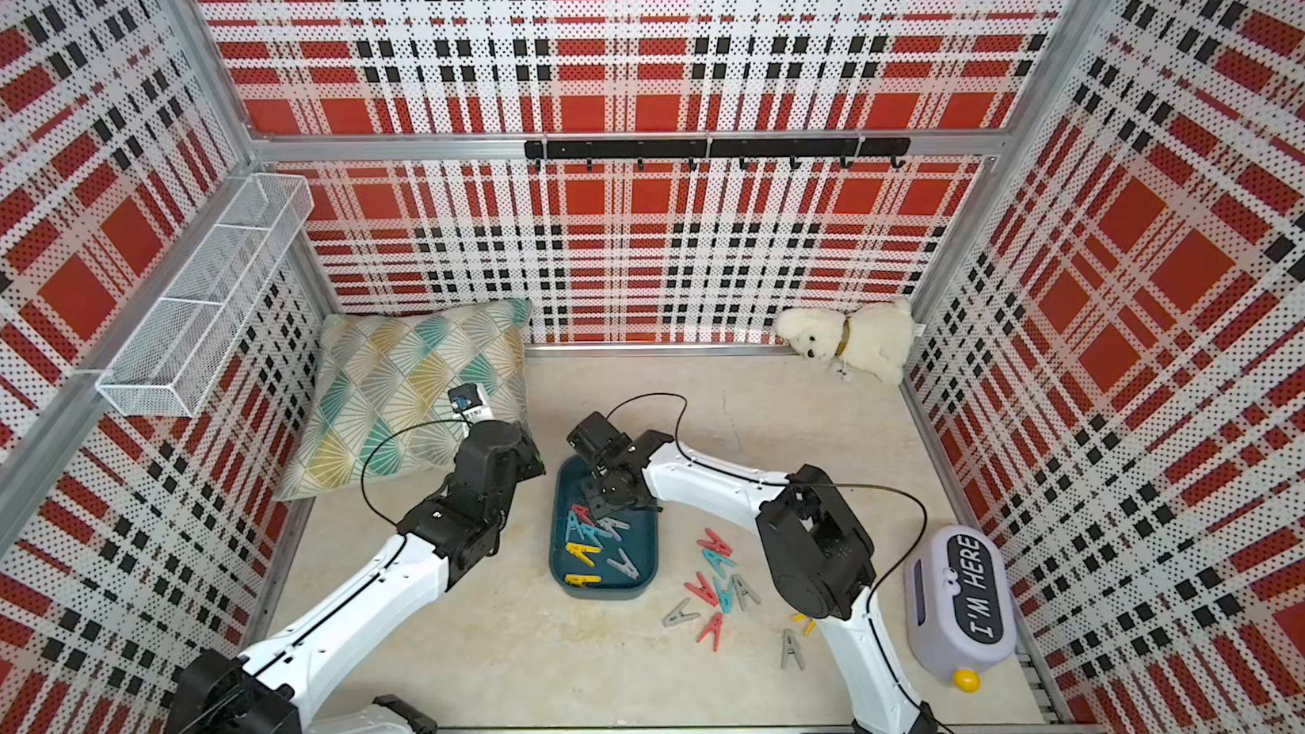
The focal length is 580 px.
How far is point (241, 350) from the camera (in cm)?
92.3
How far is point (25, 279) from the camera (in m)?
0.577
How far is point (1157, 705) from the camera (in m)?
0.705
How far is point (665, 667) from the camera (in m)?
0.841
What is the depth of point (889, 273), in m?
1.140
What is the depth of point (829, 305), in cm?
121.5
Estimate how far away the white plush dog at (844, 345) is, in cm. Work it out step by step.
Physical span: about 14.3 cm
Endpoints: (844, 310), (844, 380)
Span in pixels = 380 - 310 = 70 px
Distance from the camera = focal length * physical span / span in pixels = 580 * 14.3 / 70 = 118.5 cm
